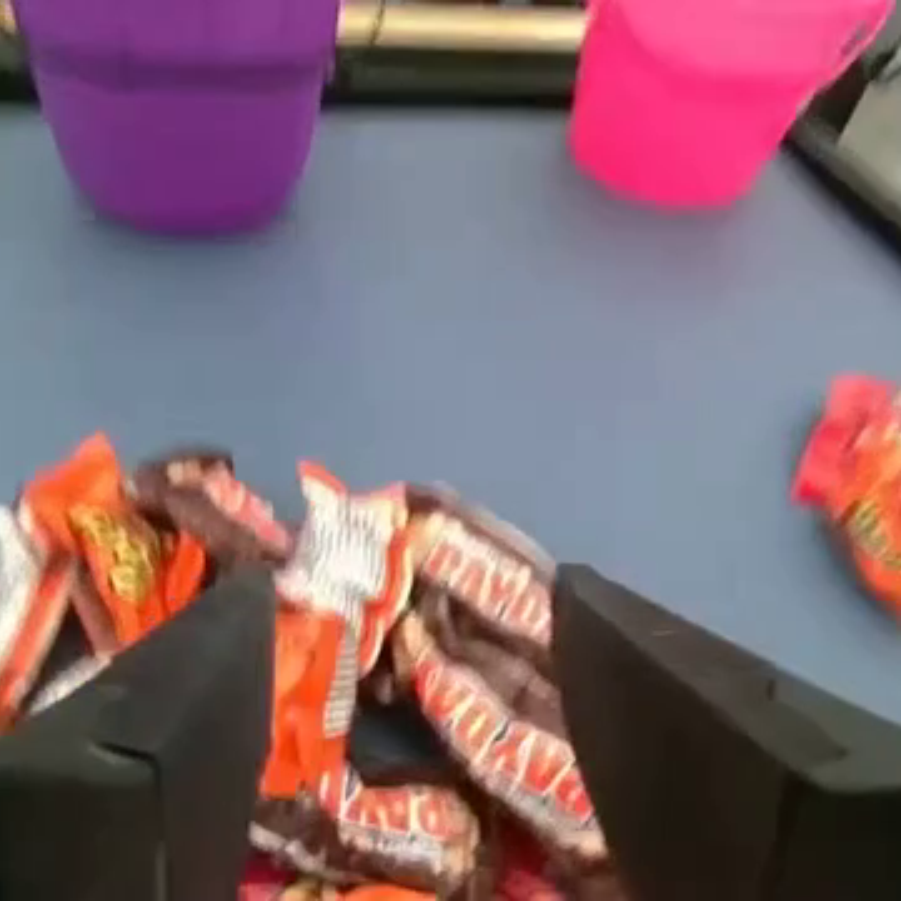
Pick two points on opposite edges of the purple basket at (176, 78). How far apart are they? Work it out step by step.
Real size ≈ 11.2 cm
Opposite edges: (46, 116), (316, 116)
Size in pixels = 316 - 46 = 270 px
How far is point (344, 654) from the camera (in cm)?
18.8
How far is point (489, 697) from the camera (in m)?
0.20
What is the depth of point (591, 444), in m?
0.31
